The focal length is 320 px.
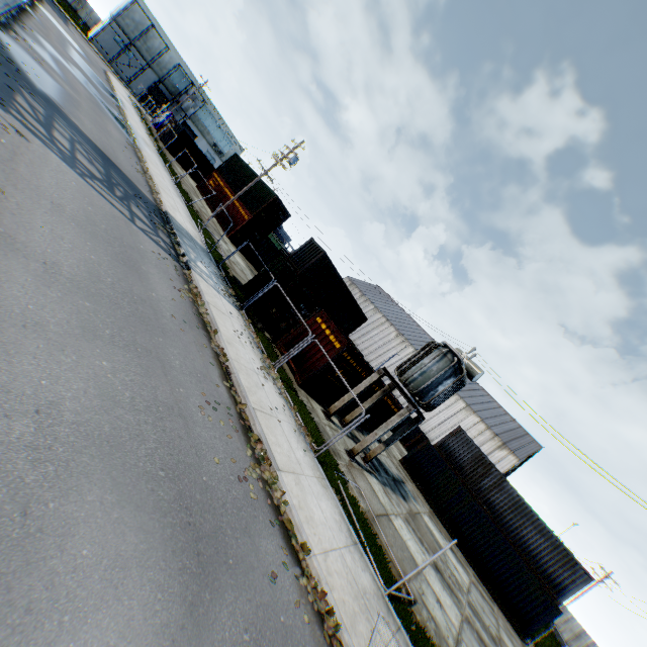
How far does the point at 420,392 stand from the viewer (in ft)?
47.7

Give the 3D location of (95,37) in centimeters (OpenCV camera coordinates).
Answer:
(-3292, -4124, 4672)

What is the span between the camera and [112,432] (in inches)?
179

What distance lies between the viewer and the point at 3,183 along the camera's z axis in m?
6.31

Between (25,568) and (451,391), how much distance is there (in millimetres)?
14731

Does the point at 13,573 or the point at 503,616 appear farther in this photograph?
the point at 503,616

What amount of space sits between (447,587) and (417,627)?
6.06 metres

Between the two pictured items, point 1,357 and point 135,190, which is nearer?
point 1,357

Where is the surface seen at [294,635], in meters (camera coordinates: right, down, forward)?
(-0.44, 4.72, 4.90)

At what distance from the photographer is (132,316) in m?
7.07

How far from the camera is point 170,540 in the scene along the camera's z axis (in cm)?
419

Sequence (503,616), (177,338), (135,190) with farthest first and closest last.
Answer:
1. (503,616)
2. (135,190)
3. (177,338)

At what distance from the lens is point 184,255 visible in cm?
1340

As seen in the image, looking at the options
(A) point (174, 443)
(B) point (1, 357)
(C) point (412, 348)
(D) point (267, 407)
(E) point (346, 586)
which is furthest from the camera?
(C) point (412, 348)

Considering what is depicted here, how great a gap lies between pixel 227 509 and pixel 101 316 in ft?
13.8

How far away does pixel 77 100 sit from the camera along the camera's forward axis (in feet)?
53.8

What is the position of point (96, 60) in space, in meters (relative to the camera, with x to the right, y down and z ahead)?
(-27.87, -32.33, 39.72)

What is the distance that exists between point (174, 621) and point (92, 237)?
8048 millimetres

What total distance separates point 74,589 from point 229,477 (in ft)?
10.6

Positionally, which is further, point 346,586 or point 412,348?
point 412,348

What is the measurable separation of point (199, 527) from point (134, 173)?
17599mm

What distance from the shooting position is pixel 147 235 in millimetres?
11578

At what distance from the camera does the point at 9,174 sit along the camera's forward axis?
670 centimetres
